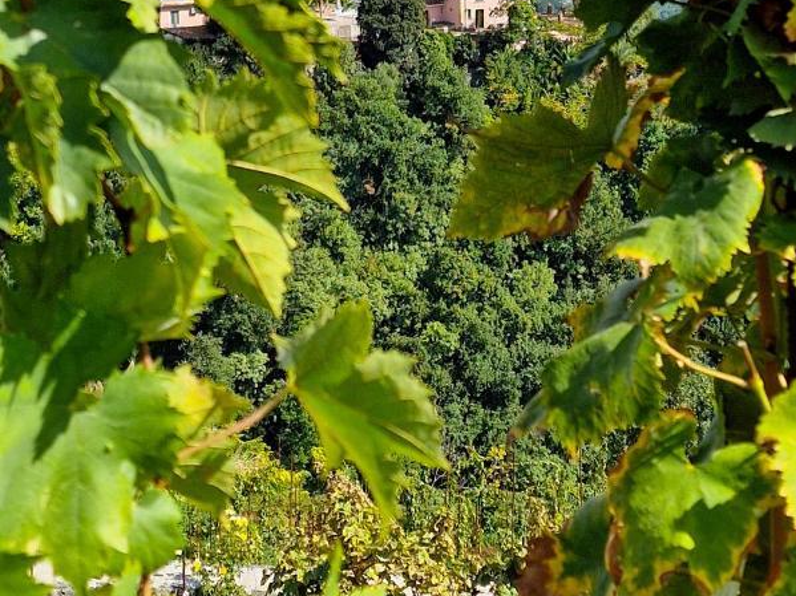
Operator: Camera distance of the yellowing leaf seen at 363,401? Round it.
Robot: Close to 83 cm.
